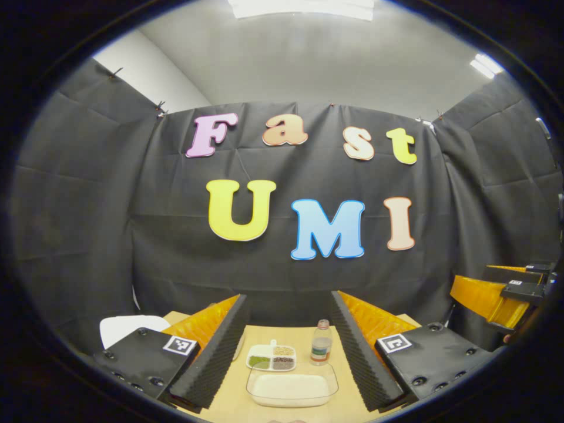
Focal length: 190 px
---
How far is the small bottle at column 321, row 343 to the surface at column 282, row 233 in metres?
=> 0.589
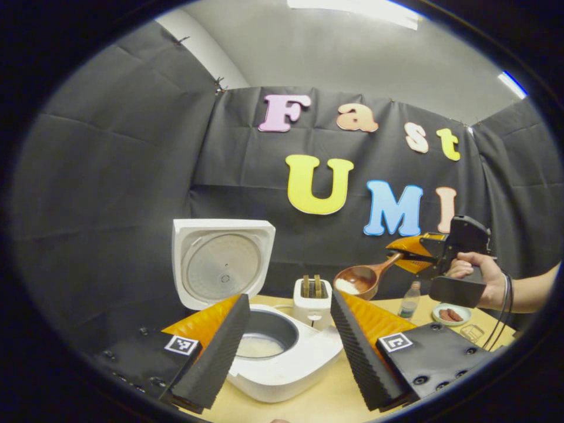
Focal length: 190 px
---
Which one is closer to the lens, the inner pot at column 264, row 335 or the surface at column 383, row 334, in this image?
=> surface at column 383, row 334
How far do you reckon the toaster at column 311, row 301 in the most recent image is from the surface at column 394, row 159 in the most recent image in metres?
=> 0.952
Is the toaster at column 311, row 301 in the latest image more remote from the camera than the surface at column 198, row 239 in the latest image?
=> Yes
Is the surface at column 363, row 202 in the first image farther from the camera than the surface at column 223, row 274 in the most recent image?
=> Yes
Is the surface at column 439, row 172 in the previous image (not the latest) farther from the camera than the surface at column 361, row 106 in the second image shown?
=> No
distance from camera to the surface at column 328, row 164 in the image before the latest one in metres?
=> 0.938
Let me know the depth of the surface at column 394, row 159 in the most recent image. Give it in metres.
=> 0.906
